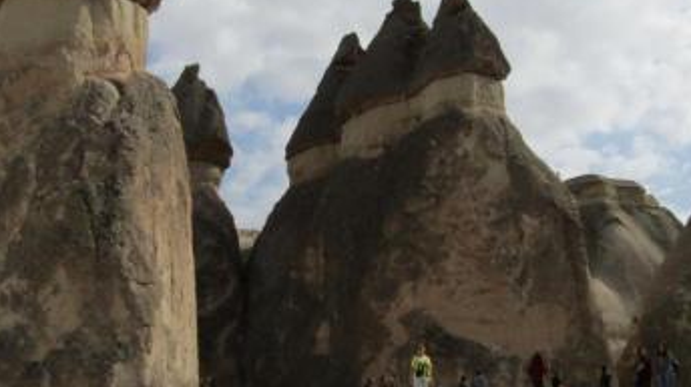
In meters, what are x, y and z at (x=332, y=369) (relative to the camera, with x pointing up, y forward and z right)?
(-2.66, 18.21, -0.20)

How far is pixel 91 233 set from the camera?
1220 centimetres

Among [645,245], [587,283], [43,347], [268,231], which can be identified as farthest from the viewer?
[645,245]

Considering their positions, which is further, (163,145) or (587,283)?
(587,283)

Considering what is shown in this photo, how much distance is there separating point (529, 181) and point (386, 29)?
4.54m

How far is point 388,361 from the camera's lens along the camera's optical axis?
17.4 meters

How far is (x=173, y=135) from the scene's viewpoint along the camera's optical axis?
13.7 m

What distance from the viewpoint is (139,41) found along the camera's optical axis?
560 inches

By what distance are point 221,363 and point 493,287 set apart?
236 inches

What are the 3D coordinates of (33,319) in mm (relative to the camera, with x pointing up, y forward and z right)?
(-1257, 11975, -3103)

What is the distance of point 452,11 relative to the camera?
63.6ft

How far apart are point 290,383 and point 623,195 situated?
18.0 metres

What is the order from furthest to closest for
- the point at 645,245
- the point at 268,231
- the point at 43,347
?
the point at 645,245, the point at 268,231, the point at 43,347

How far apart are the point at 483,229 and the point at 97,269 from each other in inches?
283

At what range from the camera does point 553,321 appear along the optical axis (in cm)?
1740

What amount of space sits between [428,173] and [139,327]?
282 inches

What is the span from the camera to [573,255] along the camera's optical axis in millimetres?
17985

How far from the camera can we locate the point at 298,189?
23151 mm

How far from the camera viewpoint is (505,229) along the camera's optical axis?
58.0ft

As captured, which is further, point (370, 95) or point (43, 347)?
point (370, 95)

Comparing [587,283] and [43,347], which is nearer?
[43,347]

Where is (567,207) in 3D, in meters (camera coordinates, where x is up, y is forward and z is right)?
(-0.21, 18.28, 3.36)

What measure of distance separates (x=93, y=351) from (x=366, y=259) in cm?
717
